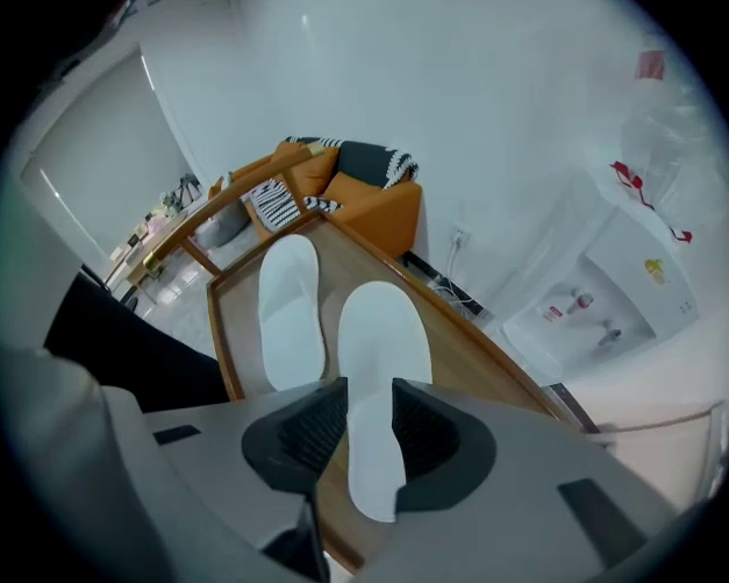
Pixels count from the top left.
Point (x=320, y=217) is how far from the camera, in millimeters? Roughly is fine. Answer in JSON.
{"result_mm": 360}
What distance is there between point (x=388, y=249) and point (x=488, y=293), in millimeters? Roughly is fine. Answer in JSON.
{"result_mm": 526}
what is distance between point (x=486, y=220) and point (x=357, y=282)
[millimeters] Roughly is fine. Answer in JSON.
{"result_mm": 595}
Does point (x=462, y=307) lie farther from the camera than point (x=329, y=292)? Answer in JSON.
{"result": true}
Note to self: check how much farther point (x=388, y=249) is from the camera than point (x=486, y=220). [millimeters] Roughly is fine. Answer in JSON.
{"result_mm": 322}
